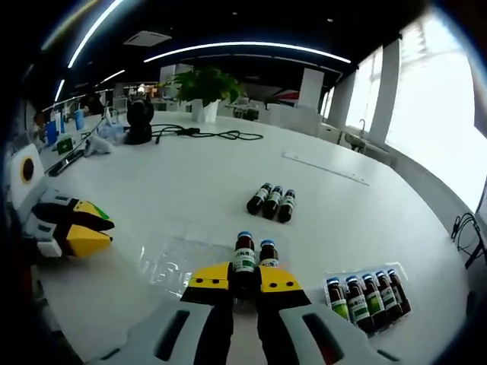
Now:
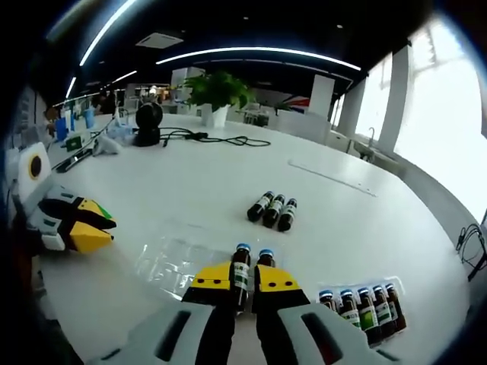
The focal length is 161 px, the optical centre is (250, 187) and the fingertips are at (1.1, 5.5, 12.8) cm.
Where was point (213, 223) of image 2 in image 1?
[211, 217]
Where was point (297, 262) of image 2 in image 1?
[299, 252]
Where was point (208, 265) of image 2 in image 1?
[208, 261]
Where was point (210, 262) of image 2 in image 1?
[211, 258]
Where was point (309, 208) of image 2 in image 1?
[307, 198]
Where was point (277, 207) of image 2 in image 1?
[276, 199]
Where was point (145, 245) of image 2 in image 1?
[143, 246]
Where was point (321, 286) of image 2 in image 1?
[327, 273]
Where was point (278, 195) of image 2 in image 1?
[276, 187]
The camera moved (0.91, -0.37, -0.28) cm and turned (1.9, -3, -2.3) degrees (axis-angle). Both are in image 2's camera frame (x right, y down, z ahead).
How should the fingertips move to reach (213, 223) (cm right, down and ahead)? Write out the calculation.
Match in image 1: (211, 217)
Lens distortion: small
Without the rotation = (211, 217) rotated by (-1.9, 3, 2.3) degrees = (218, 221)
Disparity in x = 218 - 213 = 5 px, too small to triangulate
Estimated depth: about 20.5 cm
Right of the camera: about -4.9 cm
Down from the camera: about 4.7 cm
From the fingertips = (right, down, depth) - fingertips = (-4.9, 4.7, 20.5) - (1.1, 5.5, 12.8) = (-6.0, -0.8, 7.7) cm
Between the fingers? no
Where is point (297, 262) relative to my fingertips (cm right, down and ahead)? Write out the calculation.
Match in image 1: (299, 252)
Lens distortion: too large to triangulate
Estimated depth: about 16.8 cm
Right of the camera: about 5.4 cm
Down from the camera: about 8.8 cm
From the fingertips = (right, down, depth) - fingertips = (5.4, 8.8, 16.8) - (1.1, 5.5, 12.8) = (4.3, 3.3, 4.0) cm
Between the fingers? no
